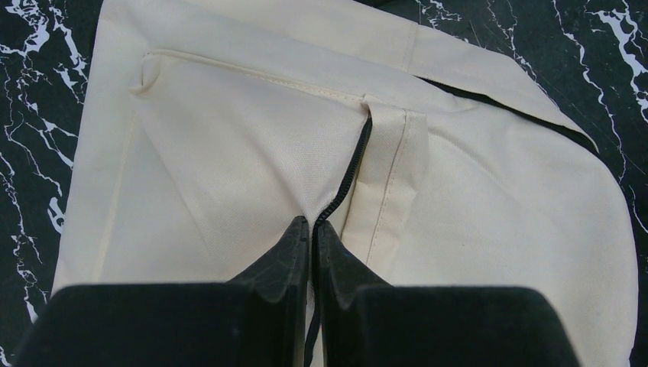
Could you estimate how far point (225, 108) is from the camera? Tell me briefly.

Point (225, 108) sits about 210 mm away.

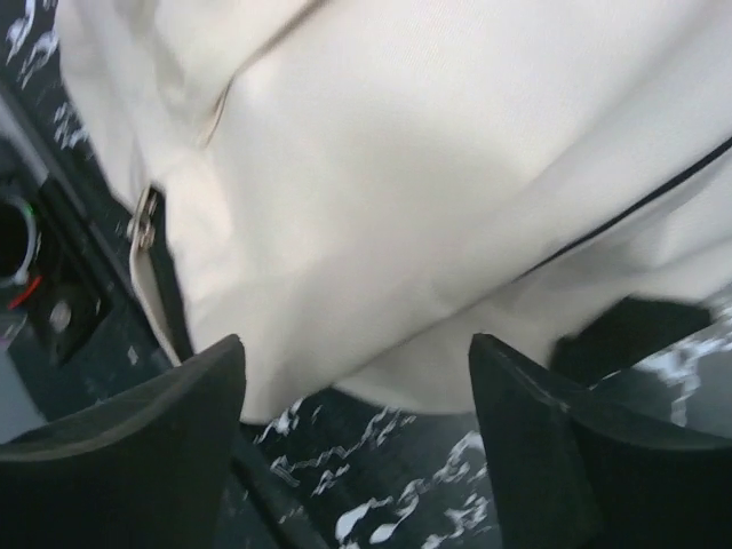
Could you estimate how far point (454, 400) is from the camera? Tell me briefly.

Point (454, 400) sits about 234 mm away.

